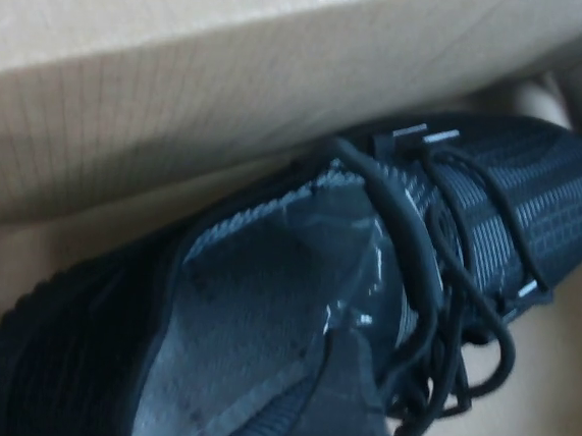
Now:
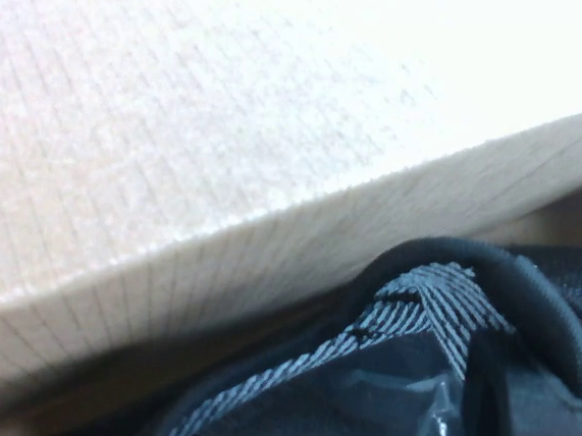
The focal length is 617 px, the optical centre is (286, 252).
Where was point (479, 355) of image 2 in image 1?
on the gripper
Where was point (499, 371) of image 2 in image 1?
on the gripper
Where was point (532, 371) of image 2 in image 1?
on the gripper
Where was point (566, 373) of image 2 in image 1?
on the gripper
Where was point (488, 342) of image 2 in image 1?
on the gripper
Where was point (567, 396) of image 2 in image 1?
on the gripper
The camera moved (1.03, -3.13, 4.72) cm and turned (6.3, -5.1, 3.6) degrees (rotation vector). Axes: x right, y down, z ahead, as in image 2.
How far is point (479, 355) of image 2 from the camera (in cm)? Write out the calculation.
Match in image 1: it moves with the camera, so can't triangulate
Depth ≈ 10.6 cm
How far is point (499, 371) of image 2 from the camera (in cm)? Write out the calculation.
Match in image 1: it moves with the camera, so can't triangulate
Depth ≈ 9.3 cm
